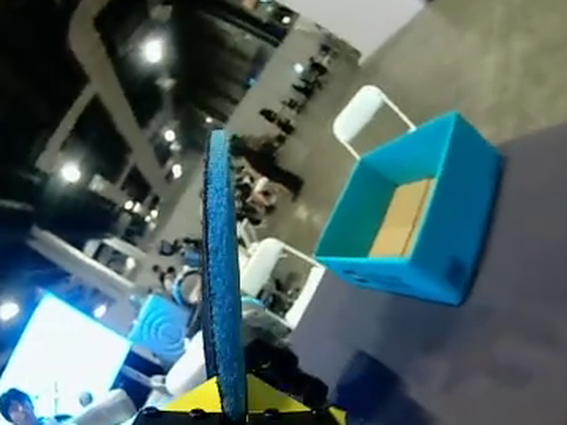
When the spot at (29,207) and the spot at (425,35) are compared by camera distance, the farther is the spot at (29,207).
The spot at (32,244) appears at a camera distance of 17.6 feet.
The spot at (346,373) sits 2.1 feet from the camera.
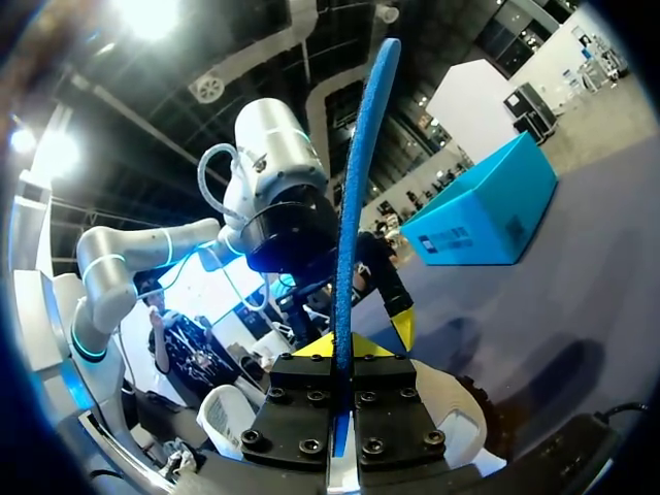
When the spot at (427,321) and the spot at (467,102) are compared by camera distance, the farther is the spot at (467,102).
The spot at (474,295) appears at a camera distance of 1.0 feet.
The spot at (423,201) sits 23.8 feet from the camera.
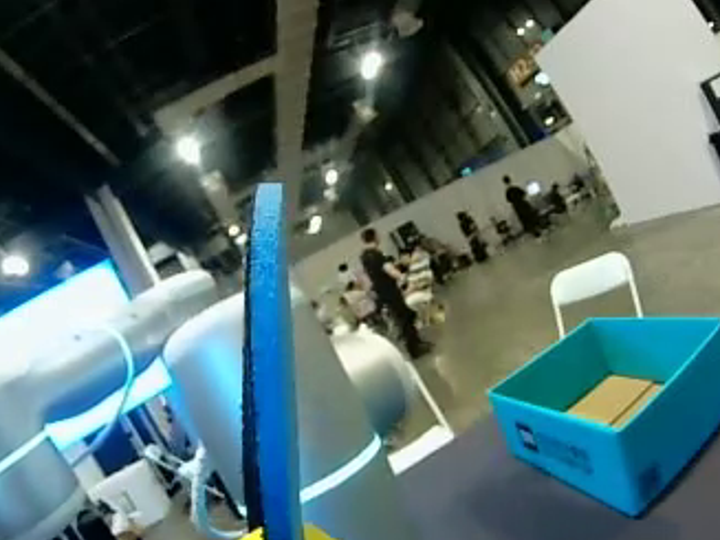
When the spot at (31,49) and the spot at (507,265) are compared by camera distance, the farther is the spot at (507,265).
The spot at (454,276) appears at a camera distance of 23.4 feet.
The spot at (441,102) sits 24.0 feet from the camera.
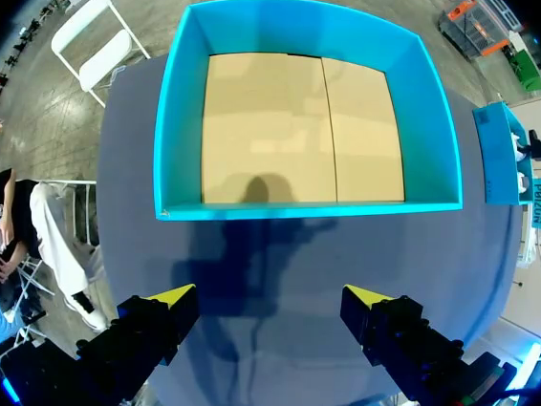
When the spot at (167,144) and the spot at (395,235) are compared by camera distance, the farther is the spot at (395,235).
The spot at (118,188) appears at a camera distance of 1.0 feet.
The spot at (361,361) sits 1.1 feet from the camera.
